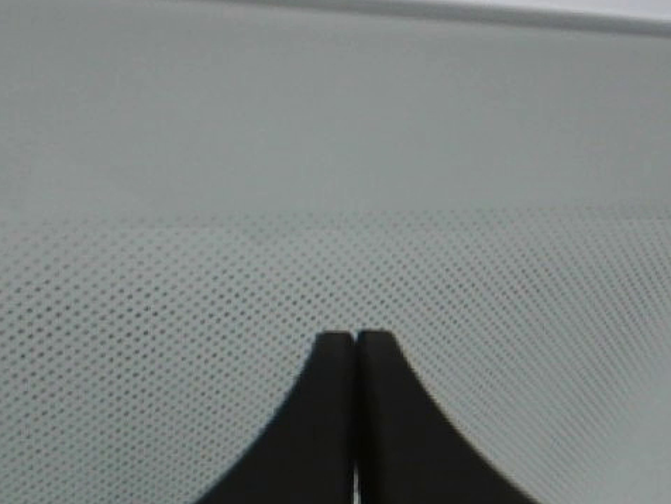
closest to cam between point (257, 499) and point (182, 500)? point (257, 499)
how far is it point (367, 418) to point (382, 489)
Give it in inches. 0.8
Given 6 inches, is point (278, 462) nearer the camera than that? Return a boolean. true
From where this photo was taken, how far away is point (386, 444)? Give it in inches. 3.3
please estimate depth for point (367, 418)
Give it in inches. 3.7
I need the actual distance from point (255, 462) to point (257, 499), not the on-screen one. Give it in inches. 0.3
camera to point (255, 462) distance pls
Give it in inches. 3.2
